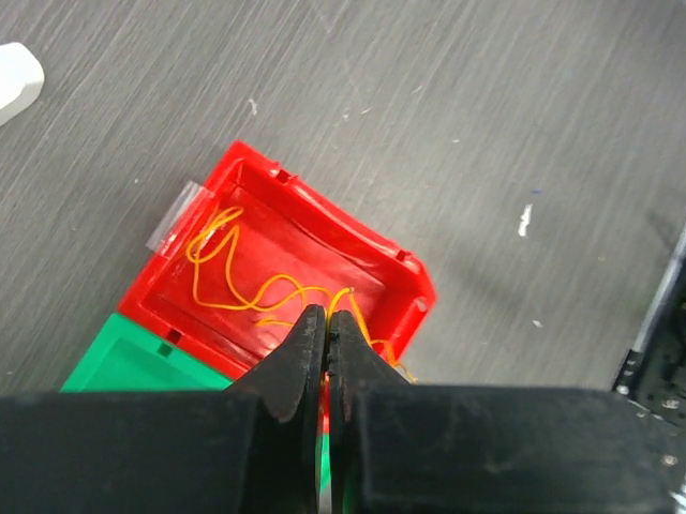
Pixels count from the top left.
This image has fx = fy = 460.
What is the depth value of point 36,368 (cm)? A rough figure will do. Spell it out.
thirty-one centimetres
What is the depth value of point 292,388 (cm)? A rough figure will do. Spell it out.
eight centimetres
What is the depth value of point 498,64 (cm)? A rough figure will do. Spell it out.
forty centimetres
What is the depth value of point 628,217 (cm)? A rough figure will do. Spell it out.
forty-four centimetres
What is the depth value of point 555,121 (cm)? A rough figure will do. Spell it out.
forty-two centimetres
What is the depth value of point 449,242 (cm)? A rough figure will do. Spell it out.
thirty-nine centimetres
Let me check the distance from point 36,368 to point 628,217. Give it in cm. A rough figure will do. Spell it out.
fifty centimetres
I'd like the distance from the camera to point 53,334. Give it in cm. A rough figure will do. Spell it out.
thirty-one centimetres
